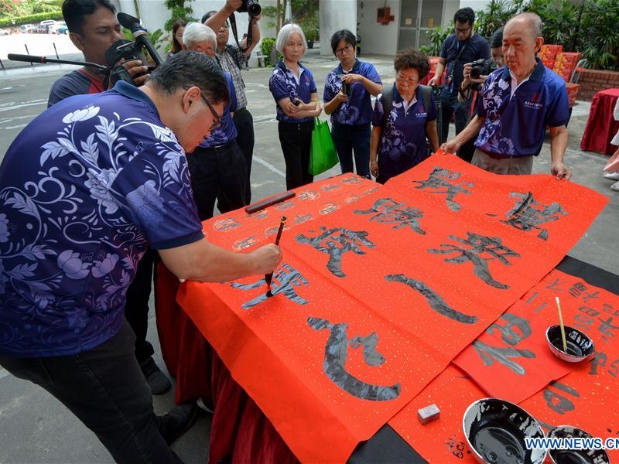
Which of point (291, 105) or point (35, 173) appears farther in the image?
point (291, 105)

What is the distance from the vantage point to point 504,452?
0.83 meters

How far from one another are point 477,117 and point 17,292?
2.39 metres

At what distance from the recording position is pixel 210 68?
989 millimetres

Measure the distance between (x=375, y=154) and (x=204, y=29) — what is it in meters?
1.38

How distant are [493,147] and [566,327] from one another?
1324 mm

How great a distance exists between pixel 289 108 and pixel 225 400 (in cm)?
211

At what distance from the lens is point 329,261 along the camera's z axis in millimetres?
1458

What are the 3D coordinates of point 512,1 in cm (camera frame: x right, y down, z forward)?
(444, -505, 823)

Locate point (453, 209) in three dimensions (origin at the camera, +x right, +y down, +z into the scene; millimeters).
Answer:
(694, -107, 1811)

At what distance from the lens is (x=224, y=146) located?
233 cm

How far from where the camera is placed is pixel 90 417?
1059 millimetres

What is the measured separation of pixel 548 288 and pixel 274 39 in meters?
15.6

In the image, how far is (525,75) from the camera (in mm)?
2012

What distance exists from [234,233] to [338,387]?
3.10ft

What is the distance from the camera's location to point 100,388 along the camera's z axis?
3.32 feet

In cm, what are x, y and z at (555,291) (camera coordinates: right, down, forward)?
(85, 20, 130)

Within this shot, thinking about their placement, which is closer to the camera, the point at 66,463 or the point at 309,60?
the point at 66,463

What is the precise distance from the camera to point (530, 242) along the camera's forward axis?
155 centimetres

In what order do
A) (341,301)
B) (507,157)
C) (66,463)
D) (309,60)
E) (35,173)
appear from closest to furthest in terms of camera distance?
(35,173) < (341,301) < (66,463) < (507,157) < (309,60)

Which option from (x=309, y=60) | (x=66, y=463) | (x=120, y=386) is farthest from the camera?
(x=309, y=60)

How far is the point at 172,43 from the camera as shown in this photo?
2.78m
